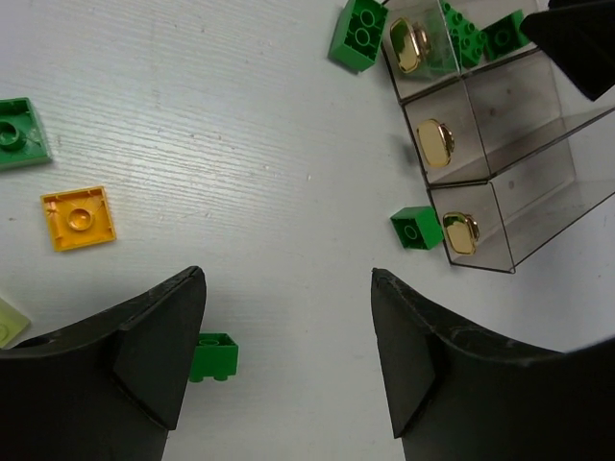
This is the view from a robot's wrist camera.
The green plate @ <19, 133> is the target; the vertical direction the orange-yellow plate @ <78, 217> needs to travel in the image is up.
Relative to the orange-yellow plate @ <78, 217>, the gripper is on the right.
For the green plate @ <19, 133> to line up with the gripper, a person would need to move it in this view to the right.
